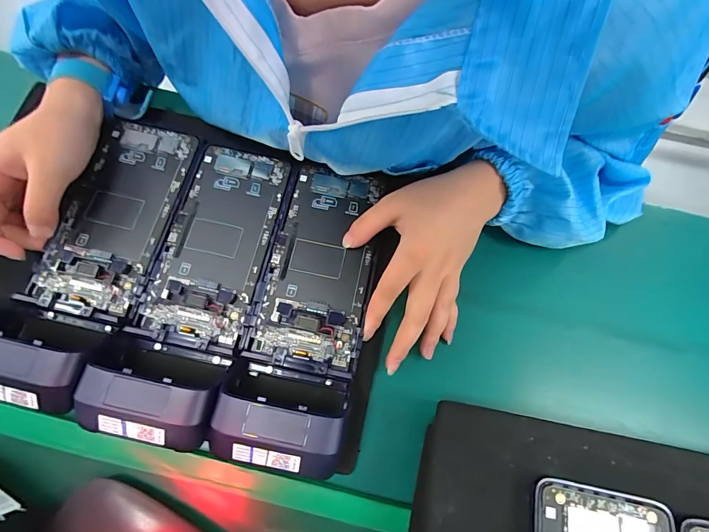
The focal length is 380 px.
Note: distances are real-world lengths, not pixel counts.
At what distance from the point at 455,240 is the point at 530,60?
0.121 meters

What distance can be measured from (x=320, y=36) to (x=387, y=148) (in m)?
0.077

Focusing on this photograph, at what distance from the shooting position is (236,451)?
0.219 m

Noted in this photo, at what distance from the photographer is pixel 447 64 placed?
188 millimetres

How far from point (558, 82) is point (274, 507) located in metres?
0.295

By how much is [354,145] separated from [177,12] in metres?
0.129

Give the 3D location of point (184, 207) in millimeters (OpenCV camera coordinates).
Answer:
(-134, -46, 300)

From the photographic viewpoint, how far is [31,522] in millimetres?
222

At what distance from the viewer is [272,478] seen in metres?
0.256

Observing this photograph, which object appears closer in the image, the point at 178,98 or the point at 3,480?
the point at 3,480

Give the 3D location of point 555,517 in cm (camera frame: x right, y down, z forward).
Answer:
(11.4, 14.3, 21.7)

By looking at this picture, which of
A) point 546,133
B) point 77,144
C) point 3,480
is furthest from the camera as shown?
point 77,144

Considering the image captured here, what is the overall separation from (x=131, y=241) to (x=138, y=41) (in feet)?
0.578

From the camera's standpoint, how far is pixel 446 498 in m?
0.224

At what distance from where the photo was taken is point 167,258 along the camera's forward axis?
0.940ft

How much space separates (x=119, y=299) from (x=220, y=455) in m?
0.135

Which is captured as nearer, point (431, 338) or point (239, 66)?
point (239, 66)

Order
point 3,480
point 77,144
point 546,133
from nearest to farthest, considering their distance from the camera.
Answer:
point 546,133, point 3,480, point 77,144

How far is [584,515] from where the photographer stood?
218mm

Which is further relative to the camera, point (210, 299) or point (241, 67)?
point (210, 299)

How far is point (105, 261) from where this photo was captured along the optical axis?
27.8 cm

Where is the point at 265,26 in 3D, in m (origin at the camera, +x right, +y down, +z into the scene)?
(-0.047, -0.126, 0.200)

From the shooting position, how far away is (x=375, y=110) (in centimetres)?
19.7
